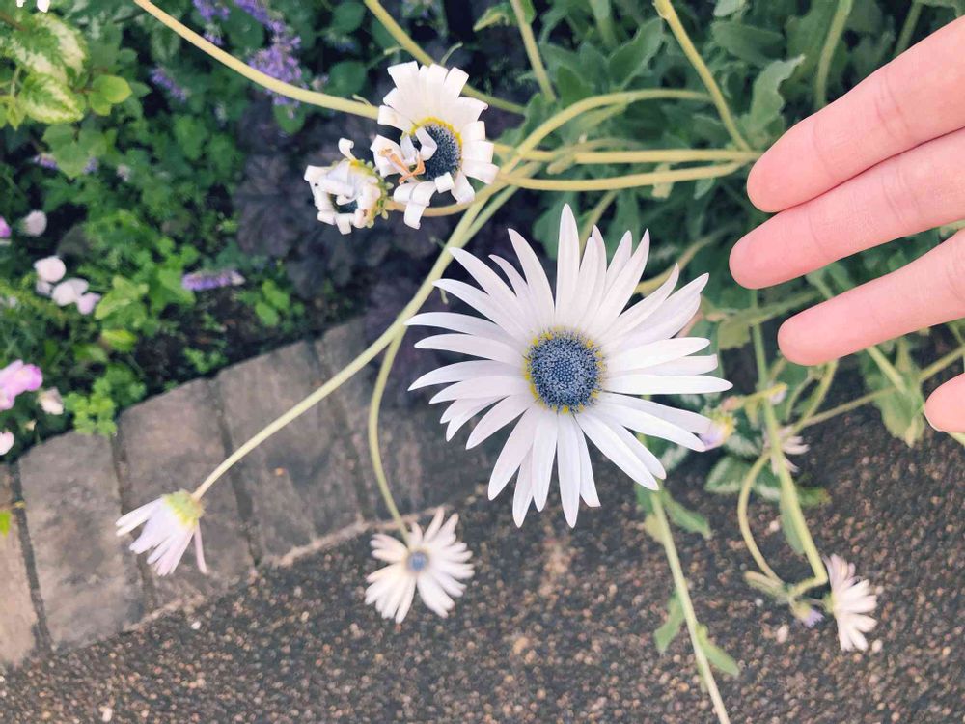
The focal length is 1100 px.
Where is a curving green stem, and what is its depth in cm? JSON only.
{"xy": [785, 474], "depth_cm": 36.6}
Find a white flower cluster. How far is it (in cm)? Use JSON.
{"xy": [415, 153], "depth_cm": 26.5}
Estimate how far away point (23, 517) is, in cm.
43.9
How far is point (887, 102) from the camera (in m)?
0.296
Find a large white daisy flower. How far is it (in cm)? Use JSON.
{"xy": [570, 366], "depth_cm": 31.5}
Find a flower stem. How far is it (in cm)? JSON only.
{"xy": [374, 348], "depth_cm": 31.0}
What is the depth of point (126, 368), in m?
0.448
